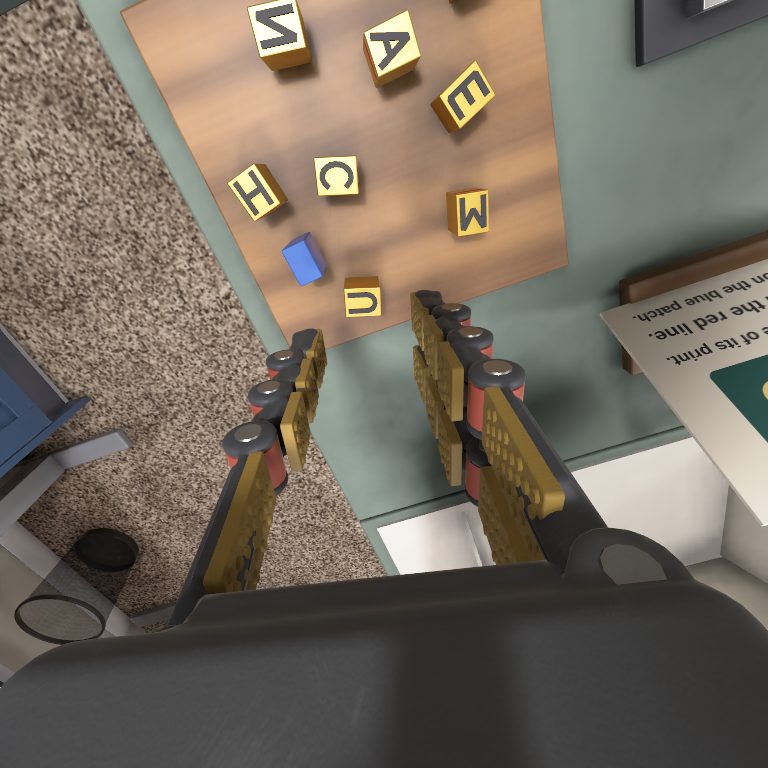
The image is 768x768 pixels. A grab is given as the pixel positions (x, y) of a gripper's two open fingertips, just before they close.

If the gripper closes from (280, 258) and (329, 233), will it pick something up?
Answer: Yes

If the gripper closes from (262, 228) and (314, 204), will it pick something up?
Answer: No

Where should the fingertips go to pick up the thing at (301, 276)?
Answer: [[281, 265], [335, 239]]

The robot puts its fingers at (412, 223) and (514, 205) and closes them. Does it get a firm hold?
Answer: Yes

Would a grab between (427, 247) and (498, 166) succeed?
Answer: Yes

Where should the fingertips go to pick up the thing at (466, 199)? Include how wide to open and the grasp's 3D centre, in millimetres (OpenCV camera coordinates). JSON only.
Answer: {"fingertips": [[428, 214], [497, 205]], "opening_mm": 41, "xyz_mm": [48, -105, 236]}

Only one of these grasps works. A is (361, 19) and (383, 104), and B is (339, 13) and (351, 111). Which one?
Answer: A

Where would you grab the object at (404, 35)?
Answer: [[348, 76], [431, 35]]

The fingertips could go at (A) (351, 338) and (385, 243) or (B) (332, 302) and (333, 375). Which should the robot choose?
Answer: A

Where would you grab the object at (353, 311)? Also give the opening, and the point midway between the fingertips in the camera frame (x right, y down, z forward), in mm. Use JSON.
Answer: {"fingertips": [[329, 293], [394, 290]], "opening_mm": 42, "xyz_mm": [-14, -60, 256]}

